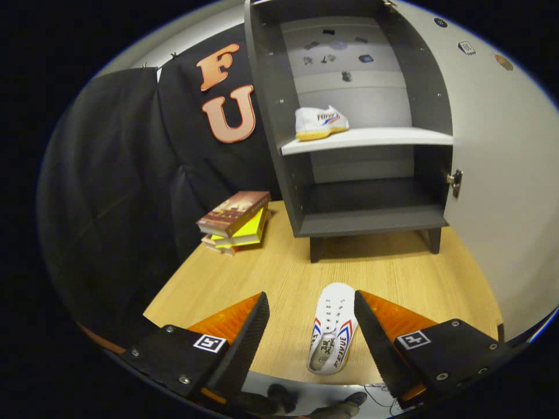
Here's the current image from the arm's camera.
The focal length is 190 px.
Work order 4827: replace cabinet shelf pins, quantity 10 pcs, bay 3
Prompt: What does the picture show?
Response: A two-fingered gripper faces a white shoe on a wooden table, in front of an open dark cabinet holding another white shoe.

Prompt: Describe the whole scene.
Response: A dark grey cabinet with an open door stands on a light wooden table, with a white shoe on its shelf and another on the table in front. A stack of books sits to the left, near black fabric with the orange letters F and U on it. The two fingers of a gripper reach in from the bottom of the view.

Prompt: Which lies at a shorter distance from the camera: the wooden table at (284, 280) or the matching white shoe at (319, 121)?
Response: the matching white shoe

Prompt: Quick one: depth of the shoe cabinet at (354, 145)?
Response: approx. 0.278 meters

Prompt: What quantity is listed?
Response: 10 pcs

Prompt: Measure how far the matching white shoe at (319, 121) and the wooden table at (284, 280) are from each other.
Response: approx. 0.405 meters

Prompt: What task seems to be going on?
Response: The gripper seems to be putting a pair of white shoes away in the cabinet.

